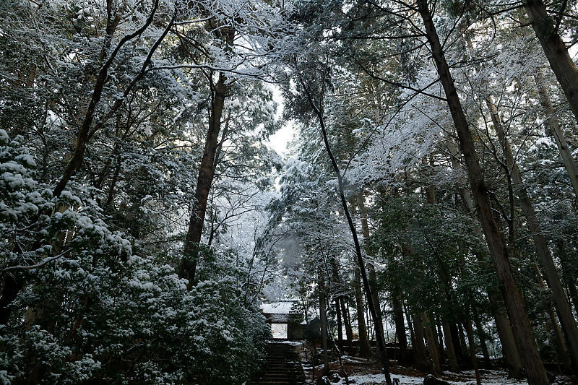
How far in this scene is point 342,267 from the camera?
13.7 m

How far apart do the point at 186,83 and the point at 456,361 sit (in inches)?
562

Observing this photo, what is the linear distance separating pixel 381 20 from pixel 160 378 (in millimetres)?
7244

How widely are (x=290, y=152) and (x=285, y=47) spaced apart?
52.4ft

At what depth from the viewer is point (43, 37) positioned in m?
5.92

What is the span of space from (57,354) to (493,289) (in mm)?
7980

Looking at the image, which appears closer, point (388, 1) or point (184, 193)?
point (388, 1)

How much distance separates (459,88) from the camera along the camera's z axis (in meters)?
9.05

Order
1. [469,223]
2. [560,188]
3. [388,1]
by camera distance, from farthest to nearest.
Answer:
[560,188] → [469,223] → [388,1]

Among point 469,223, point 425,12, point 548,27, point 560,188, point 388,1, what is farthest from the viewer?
point 560,188

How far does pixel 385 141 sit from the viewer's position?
33.6 ft

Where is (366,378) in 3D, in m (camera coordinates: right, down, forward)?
(2.74, 6.55, 10.71)

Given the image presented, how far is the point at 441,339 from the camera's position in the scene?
1738 cm

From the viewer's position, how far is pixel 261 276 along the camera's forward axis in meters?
14.8

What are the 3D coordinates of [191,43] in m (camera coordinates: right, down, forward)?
(-2.35, -3.57, 7.28)

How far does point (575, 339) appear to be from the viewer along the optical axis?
8.21m

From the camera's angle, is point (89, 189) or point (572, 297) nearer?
point (89, 189)

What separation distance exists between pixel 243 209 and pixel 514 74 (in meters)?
11.6

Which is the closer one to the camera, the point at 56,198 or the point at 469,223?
the point at 56,198

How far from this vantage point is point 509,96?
9312 millimetres

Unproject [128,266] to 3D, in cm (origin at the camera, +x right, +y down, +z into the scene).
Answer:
(-192, 89, 363)

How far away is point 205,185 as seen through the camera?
26.1 feet

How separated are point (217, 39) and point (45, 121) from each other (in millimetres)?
3993
